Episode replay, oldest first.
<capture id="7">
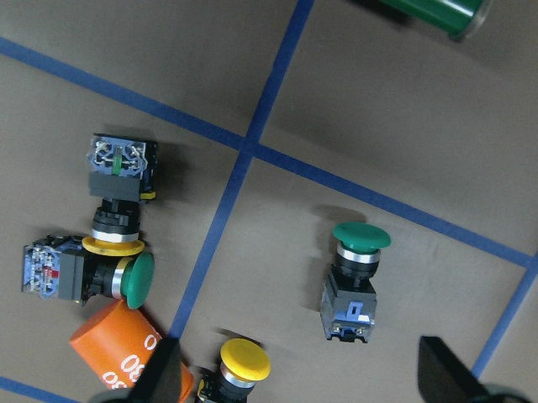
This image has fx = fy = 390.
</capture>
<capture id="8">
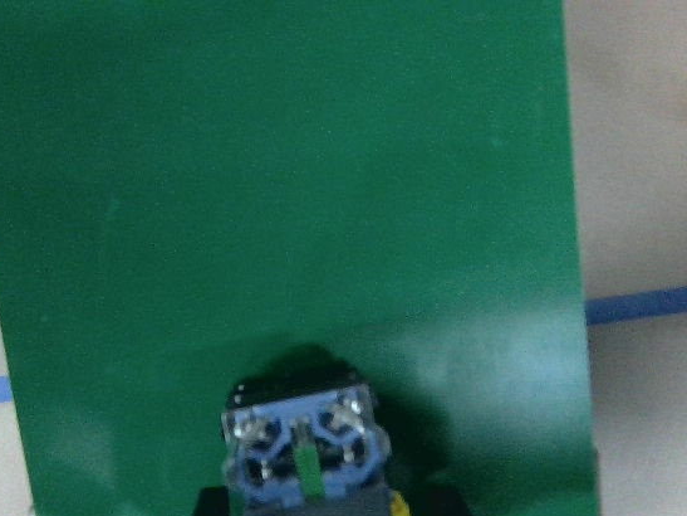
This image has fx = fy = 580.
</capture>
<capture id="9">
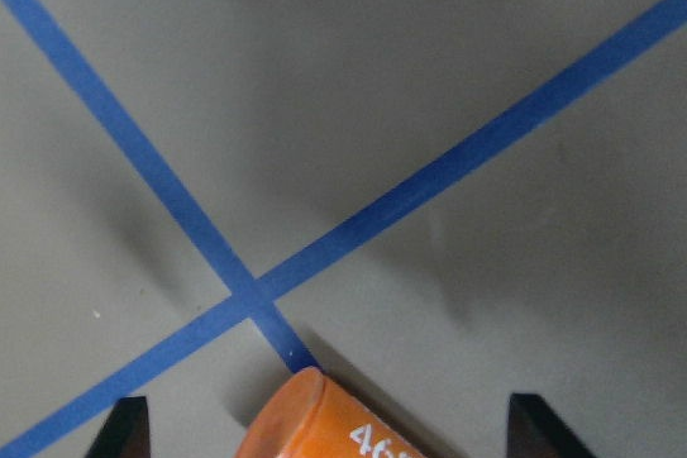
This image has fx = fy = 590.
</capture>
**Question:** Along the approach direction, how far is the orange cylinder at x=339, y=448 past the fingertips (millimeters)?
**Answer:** 7 millimetres

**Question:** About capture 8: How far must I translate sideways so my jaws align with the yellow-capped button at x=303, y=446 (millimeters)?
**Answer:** left by 9 millimetres

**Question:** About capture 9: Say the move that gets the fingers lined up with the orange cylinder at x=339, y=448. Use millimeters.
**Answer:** right by 3 millimetres / down by 17 millimetres

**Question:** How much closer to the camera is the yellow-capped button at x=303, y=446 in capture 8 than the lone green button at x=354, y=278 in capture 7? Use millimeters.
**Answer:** 130 millimetres

